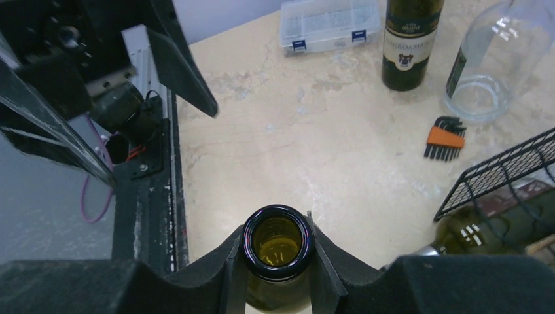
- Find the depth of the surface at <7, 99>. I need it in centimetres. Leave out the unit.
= 15.9
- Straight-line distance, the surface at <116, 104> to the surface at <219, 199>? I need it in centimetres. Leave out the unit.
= 23.8
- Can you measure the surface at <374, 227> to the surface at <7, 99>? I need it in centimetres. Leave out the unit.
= 40.1
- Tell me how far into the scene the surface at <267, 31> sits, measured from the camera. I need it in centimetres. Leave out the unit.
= 67.1
